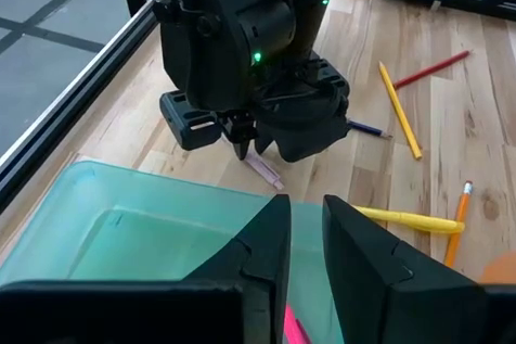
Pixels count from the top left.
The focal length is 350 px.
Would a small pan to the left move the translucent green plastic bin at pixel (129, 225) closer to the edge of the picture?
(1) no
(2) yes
(1) no
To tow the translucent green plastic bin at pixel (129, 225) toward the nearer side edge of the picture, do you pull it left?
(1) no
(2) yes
(2) yes
